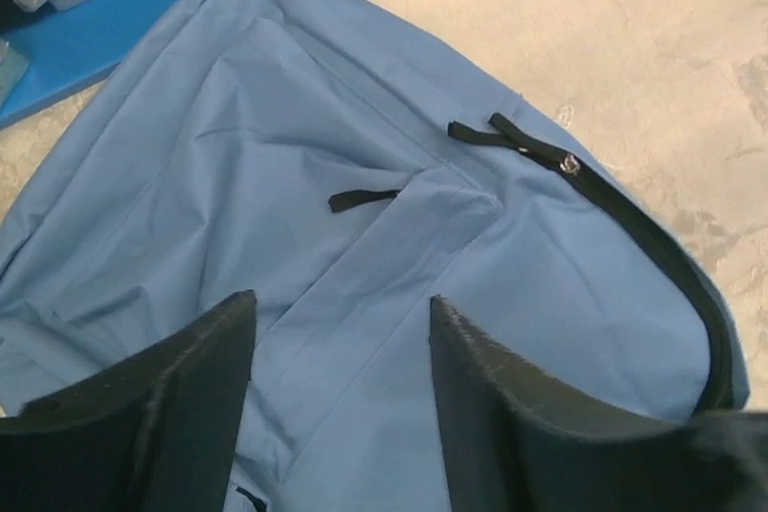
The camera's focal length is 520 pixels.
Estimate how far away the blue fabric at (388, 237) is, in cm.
32.4
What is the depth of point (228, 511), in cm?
30.3
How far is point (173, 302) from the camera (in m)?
0.299
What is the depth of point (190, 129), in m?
0.308
